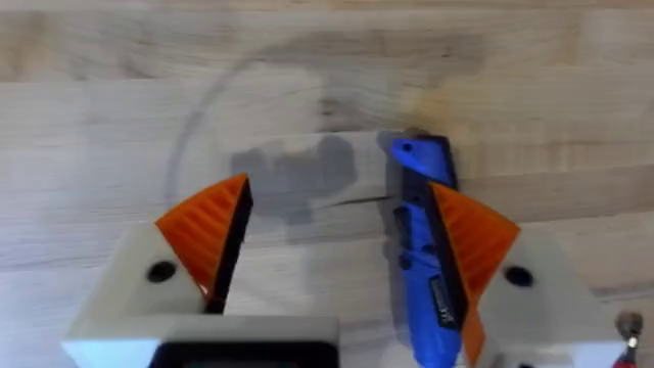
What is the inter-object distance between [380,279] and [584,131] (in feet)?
0.739

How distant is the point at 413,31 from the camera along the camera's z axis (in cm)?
29.4

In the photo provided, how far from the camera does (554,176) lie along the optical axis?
0.338m

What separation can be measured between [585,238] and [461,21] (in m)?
0.236

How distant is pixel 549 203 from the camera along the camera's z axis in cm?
34.2

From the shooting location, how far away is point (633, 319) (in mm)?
379

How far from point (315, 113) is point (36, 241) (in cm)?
23.0

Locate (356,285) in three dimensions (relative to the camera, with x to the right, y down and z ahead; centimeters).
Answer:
(2.2, 9.4, 32.6)

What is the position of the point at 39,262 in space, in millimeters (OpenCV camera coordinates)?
(-220, 63, 281)

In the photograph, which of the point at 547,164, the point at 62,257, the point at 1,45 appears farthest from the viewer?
the point at 547,164

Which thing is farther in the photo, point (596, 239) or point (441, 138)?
point (596, 239)

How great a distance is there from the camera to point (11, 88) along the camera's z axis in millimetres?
258

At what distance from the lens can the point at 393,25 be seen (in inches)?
11.44

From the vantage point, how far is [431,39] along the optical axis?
29.7cm

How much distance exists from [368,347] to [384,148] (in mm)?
182

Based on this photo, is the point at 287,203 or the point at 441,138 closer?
the point at 441,138

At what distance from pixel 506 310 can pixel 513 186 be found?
9.84 inches

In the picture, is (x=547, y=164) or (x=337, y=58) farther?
(x=547, y=164)

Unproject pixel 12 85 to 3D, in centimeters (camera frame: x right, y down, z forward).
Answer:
(-22.0, -6.5, 25.8)

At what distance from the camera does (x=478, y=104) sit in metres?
0.313

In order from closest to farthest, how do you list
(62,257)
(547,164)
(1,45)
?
(1,45) < (62,257) < (547,164)

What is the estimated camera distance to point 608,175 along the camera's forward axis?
1.138 ft

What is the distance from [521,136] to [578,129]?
0.185ft
